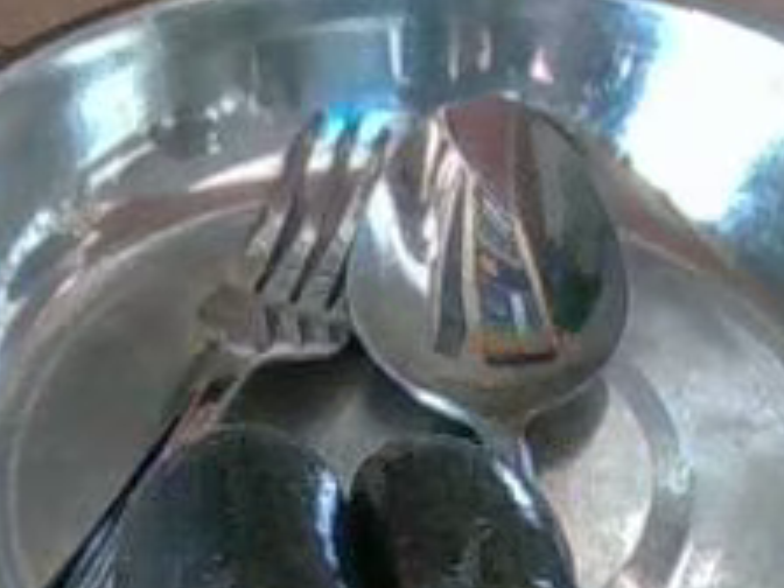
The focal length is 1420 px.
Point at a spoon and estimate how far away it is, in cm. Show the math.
Pixel: (491, 267)
Edge pixels: (379, 186), (615, 349)
Span in the image = √((615 − 379)² + (349 − 186)²) = 287 px
Real span ≈ 4.1 cm
Depth = focal length × real span ÷ span in the image = 1420 × 4.1 ÷ 287 = 20.3 cm
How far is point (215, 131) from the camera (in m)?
0.220
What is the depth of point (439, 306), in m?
0.196
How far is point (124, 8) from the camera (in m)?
0.214
